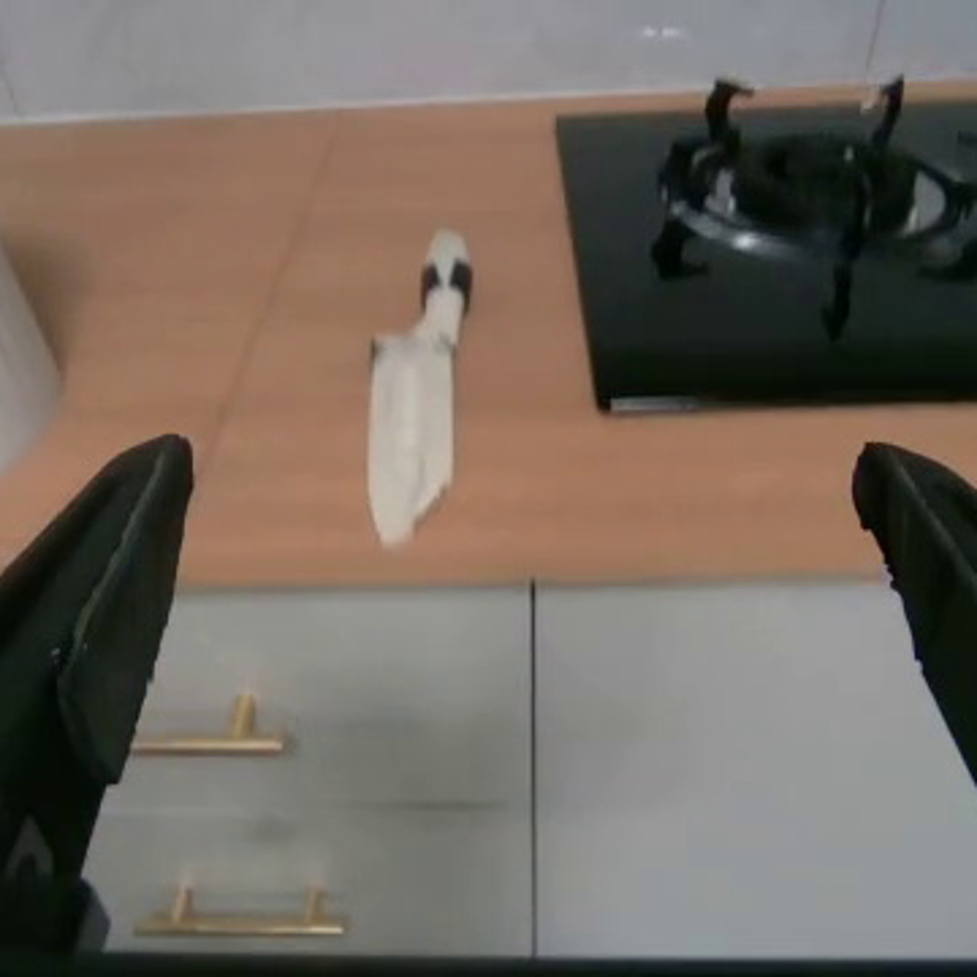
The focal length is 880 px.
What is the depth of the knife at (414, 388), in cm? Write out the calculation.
Real size: about 4.1 cm
Edges: (369, 384), (455, 393)
Size in the image = sqrt((455 - 369)^2 + (393 - 384)^2) = 86 px
Depth = focal length * real size / size in the image = 880 * 4.1 / 86 = 42.0 cm
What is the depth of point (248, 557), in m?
0.378
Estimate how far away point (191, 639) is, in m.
0.432
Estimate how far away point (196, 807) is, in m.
0.574
